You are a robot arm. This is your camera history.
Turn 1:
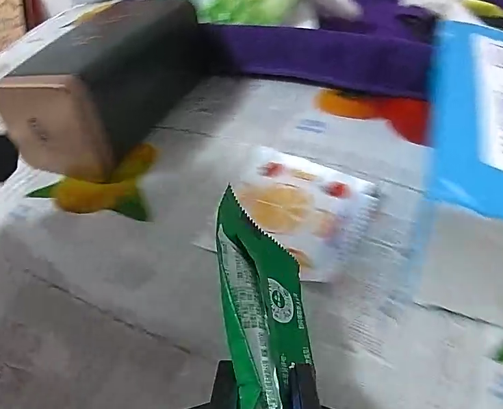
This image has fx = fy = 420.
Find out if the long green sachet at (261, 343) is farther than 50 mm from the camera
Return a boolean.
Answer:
True
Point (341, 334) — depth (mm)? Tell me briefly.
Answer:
Roughly 143 mm from the viewpoint.
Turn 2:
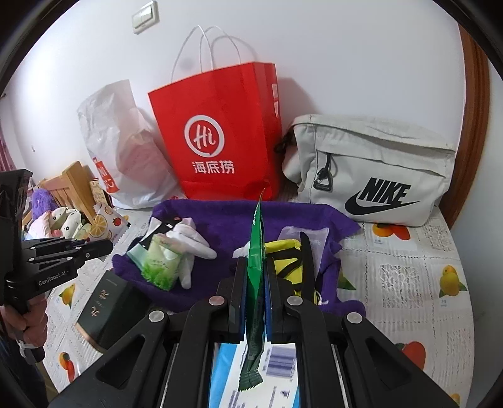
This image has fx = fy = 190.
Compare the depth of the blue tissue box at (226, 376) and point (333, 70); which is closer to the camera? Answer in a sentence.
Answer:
The closer one is the blue tissue box at (226, 376).
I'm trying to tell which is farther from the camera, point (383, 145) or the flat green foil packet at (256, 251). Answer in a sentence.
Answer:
Point (383, 145), it's more distant.
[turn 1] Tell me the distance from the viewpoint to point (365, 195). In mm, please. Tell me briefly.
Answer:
About 194 mm.
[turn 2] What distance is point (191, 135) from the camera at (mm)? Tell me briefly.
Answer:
331 mm, roughly.
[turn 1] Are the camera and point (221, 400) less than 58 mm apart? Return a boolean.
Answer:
False
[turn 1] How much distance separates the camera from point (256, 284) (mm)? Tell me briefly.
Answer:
Maybe 115 mm.
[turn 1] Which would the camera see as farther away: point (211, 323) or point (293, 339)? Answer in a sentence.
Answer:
I'd go with point (211, 323).
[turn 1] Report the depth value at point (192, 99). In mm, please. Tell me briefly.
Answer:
275 mm from the camera.
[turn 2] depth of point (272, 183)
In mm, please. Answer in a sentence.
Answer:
I'd estimate 367 mm.
